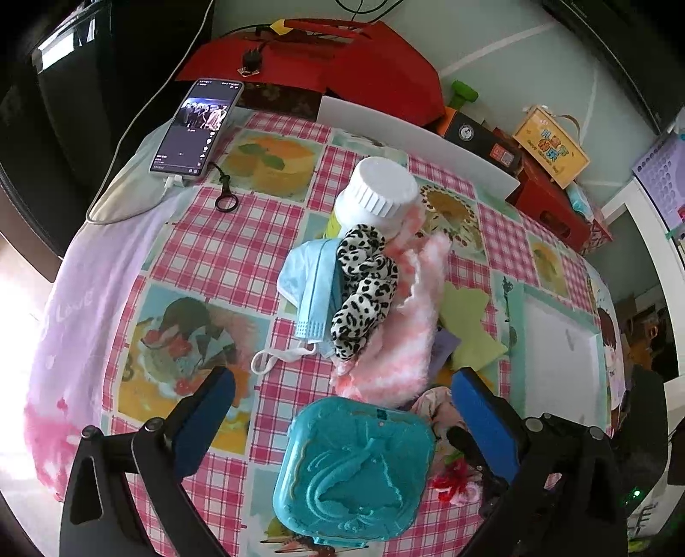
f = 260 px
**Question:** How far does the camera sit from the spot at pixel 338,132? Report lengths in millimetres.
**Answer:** 337

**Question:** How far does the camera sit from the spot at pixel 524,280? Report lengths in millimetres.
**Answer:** 326

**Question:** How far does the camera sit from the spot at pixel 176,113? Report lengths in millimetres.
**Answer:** 226

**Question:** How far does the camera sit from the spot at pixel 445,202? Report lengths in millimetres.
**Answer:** 337

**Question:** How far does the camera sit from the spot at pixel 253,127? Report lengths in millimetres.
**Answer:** 301

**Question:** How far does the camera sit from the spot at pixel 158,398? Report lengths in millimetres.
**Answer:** 156

